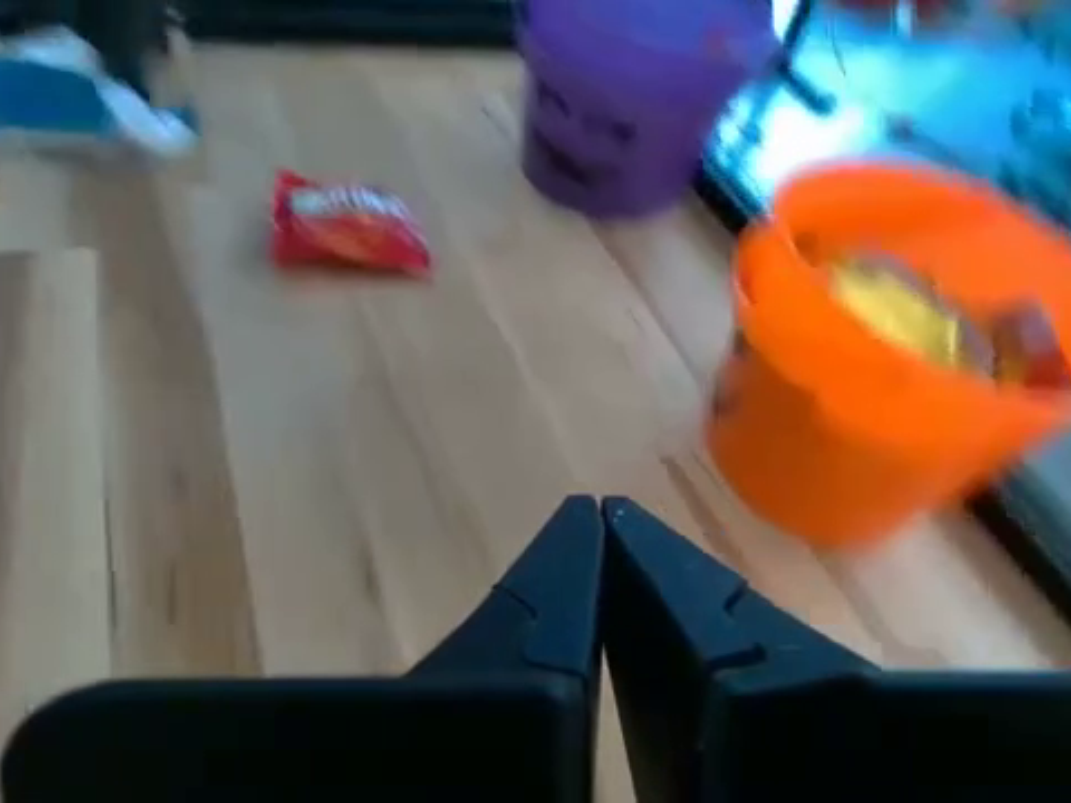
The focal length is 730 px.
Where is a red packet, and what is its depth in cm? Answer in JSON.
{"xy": [351, 224], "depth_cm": 37.1}
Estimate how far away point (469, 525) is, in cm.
28.6
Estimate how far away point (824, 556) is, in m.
0.312
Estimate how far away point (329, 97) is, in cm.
48.3
